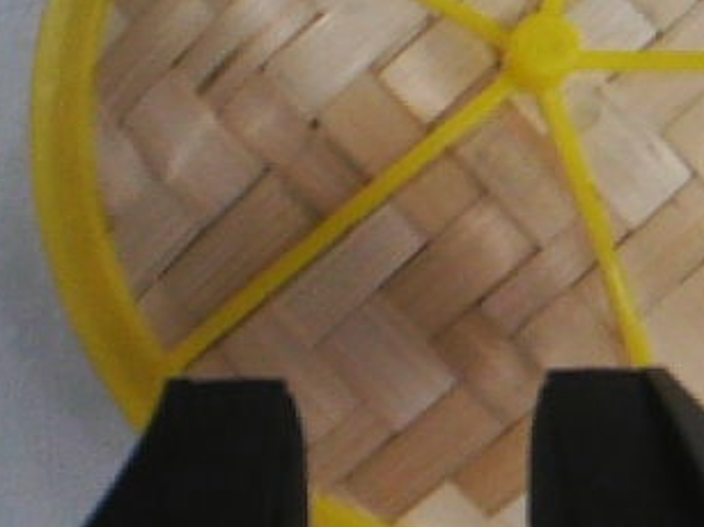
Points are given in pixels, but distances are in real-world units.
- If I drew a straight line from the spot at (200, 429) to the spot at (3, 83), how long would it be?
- Roughly 19.4 cm
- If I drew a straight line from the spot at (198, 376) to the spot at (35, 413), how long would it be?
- Roughly 4.8 cm
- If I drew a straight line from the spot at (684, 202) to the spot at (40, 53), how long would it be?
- Roughly 14.6 cm
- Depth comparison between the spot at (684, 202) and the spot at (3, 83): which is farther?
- The spot at (3, 83)
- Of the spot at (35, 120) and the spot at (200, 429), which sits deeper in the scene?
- The spot at (35, 120)
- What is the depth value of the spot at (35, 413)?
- Roughly 26.7 cm
